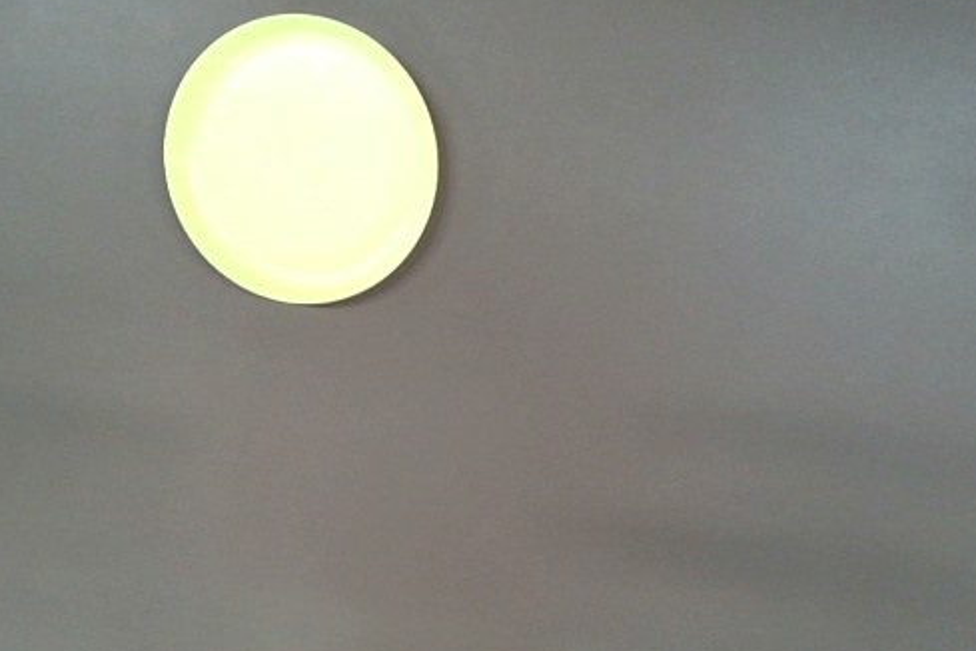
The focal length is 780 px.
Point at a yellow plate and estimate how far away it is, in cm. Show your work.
Position in the image: (300, 156)
Edges: (236, 28), (367, 290)
Size in pixels = sqrt((367 - 236)**2 + (290 - 28)**2) = 293 px
True size ~ 18.8 cm
Depth = focal length * true size / size in pixels = 780 * 18.8 / 293 = 50.0 cm
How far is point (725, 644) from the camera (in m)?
0.63
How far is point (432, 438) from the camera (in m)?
0.59
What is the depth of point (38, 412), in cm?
59.8
